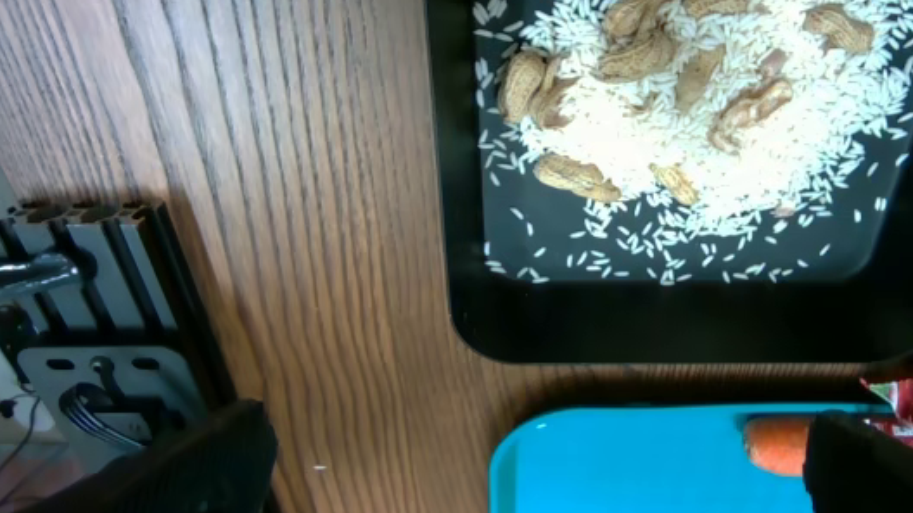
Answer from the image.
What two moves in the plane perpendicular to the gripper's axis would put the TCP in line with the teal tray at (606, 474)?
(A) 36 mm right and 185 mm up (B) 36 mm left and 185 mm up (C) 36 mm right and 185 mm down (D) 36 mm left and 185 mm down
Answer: C
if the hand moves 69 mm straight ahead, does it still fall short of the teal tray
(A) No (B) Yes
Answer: B
